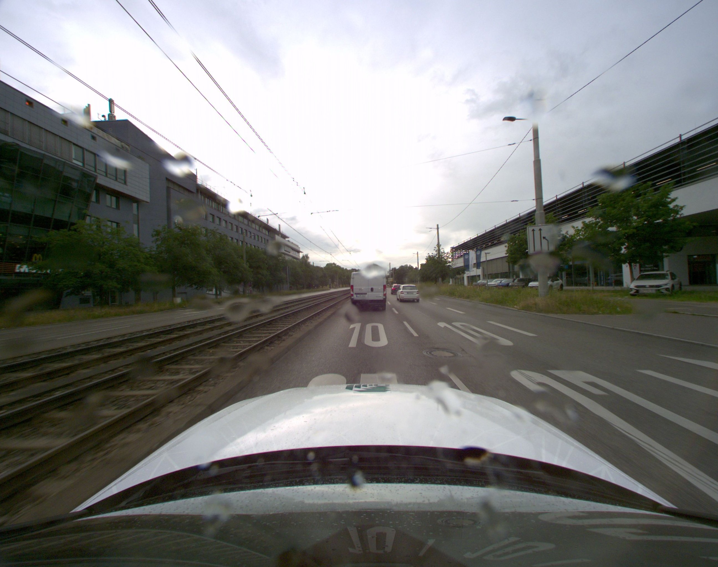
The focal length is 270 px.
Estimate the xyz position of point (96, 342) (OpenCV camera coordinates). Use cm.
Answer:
(-782, 176, 786)

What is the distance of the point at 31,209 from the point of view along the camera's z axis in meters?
25.8

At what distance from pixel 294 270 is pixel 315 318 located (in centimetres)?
6290

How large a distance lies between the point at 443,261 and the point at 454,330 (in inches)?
1339

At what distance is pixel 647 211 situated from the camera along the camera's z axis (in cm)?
1785

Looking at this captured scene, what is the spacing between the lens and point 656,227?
19.1m

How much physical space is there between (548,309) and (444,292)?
59.0 ft

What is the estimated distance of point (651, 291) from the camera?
1485cm

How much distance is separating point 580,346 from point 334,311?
10.2 m

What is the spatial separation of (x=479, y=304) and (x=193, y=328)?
56.3ft

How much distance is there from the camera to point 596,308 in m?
12.1

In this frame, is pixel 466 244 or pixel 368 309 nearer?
pixel 368 309

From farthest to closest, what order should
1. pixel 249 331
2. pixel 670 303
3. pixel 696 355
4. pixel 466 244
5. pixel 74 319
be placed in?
pixel 466 244 > pixel 74 319 > pixel 670 303 > pixel 249 331 > pixel 696 355

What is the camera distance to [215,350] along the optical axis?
6747 mm

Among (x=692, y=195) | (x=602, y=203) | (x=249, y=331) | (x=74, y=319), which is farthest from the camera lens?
(x=692, y=195)

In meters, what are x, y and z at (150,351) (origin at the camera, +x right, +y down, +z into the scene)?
(-5.28, 1.69, 6.65)

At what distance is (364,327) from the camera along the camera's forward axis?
369 inches

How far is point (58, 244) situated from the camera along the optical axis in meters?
20.1

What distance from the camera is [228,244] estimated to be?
40919mm

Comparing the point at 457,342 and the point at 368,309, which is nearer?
the point at 457,342

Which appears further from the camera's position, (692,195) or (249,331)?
(692,195)

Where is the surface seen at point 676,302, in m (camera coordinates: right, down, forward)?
(14.21, 0.94, 12.21)

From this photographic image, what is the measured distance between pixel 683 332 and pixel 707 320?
2.04 meters
